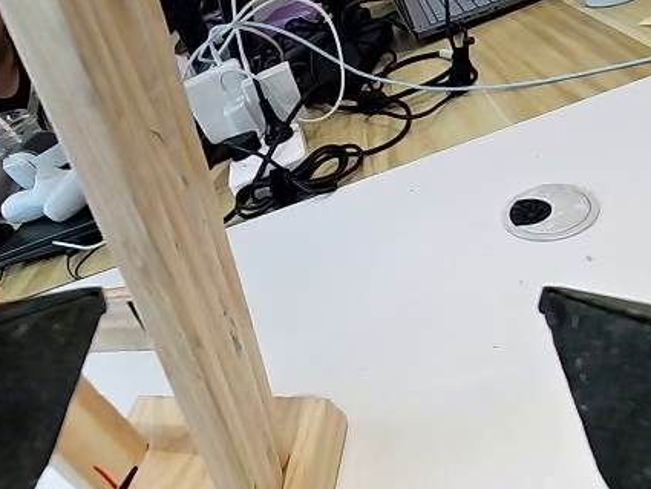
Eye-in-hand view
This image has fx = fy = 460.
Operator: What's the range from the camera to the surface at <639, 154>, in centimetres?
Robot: 32.5
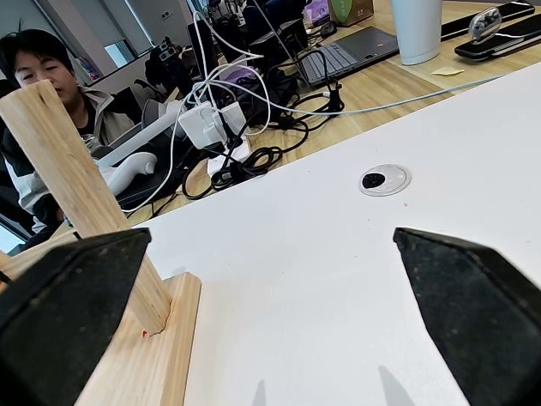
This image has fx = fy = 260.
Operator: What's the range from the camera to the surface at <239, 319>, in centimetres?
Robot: 25.1
